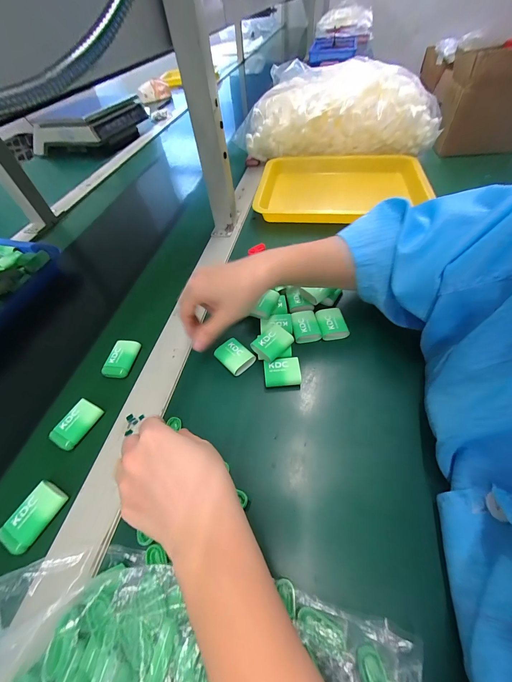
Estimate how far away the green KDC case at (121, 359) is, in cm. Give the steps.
Edge pixels: (130, 340), (111, 378)
Real span ≈ 5.6 cm
Span in the image = √((130 - 111)² + (378 - 340)²) = 42 px
Focal length ≈ 270 px
Depth = focal length × real span / span in the image = 270 × 5.6 / 42 = 36.0 cm
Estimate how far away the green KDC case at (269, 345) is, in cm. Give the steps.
Edge pixels: (258, 359), (289, 333)
Real span ≈ 4.9 cm
Span in the image = √((289 - 258)² + (359 - 333)²) = 40 px
Depth = focal length × real span / span in the image = 270 × 4.9 / 40 = 33.1 cm
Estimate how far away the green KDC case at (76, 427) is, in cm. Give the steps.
Edge pixels: (93, 403), (57, 446)
Real span ≈ 6.4 cm
Span in the image = √((93 - 57)² + (446 - 403)²) = 56 px
Depth = focal length × real span / span in the image = 270 × 6.4 / 56 = 30.9 cm
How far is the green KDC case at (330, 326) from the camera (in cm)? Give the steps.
Edge pixels: (328, 308), (337, 340)
Real span ≈ 4.4 cm
Span in the image = √((337 - 328)² + (340 - 308)²) = 33 px
Depth = focal length × real span / span in the image = 270 × 4.4 / 33 = 36.0 cm
